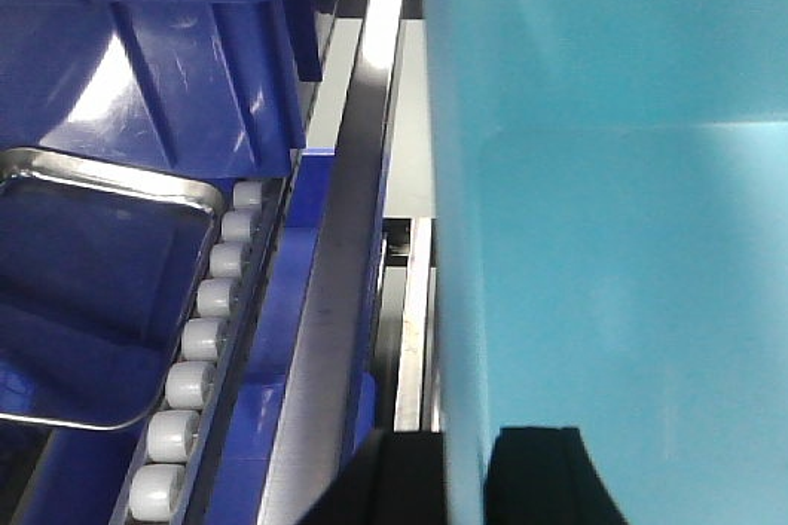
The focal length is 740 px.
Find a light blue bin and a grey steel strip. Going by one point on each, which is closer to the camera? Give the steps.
Light blue bin: at (695, 136), depth ≈ 23.3 cm
Grey steel strip: at (312, 439), depth ≈ 38.9 cm
Depths: 23.3 < 38.9
Answer: light blue bin
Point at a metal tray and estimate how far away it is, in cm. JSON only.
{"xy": [104, 240], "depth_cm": 53.7}
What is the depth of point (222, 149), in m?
0.561
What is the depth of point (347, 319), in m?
0.446
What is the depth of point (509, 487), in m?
0.093
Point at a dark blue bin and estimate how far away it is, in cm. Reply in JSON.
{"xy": [167, 67], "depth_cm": 49.7}
